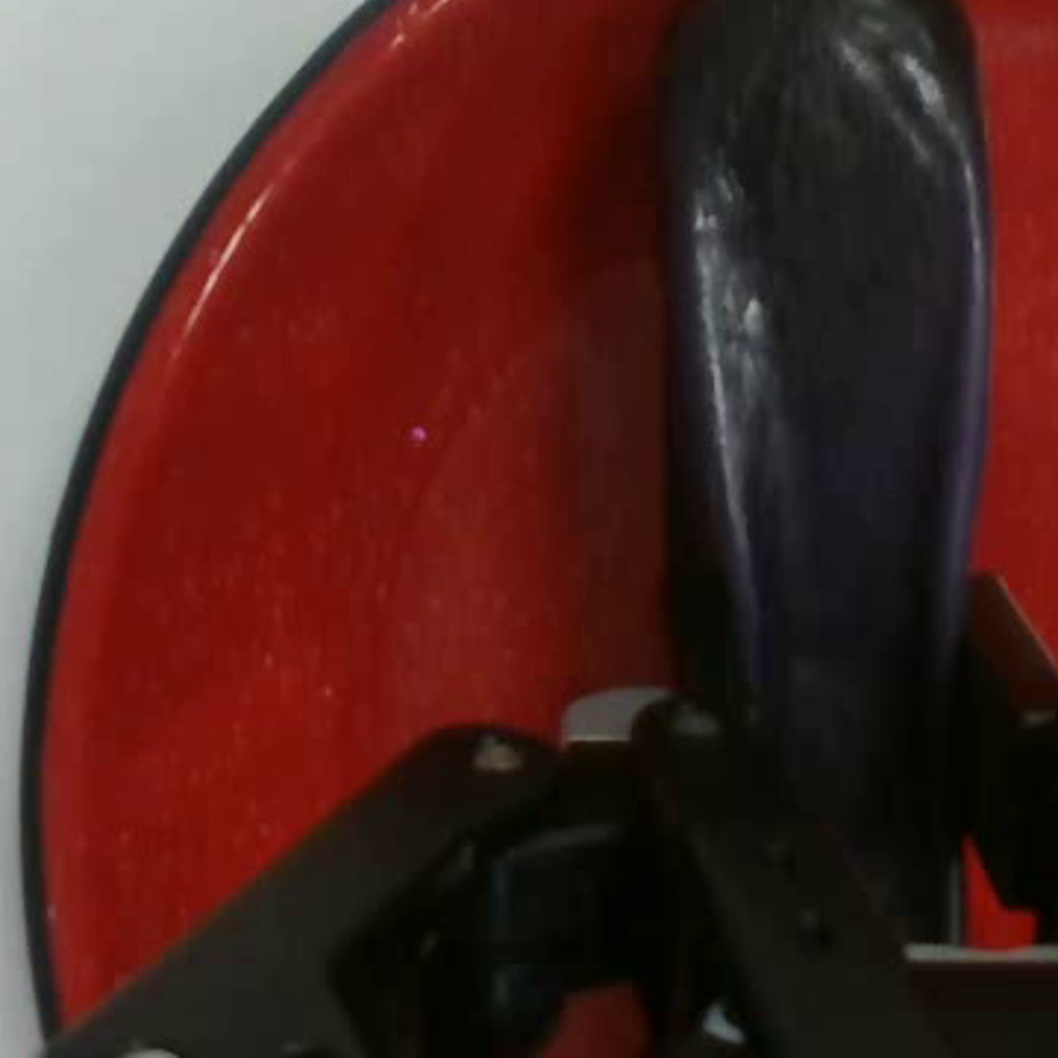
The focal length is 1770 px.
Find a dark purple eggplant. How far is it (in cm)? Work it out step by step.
Location: (827, 168)
Edge pixels: (678, 442), (984, 435)
Span in pixels = √((984 − 678)² + (442 − 435)²) = 306 px
Physical span ≈ 3.3 cm
Distance from the camera = focal length × physical span / span in pixels = 1770 × 3.3 / 306 = 19.1 cm
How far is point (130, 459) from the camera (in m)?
0.207
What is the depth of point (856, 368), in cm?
19.4
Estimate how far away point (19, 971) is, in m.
0.238
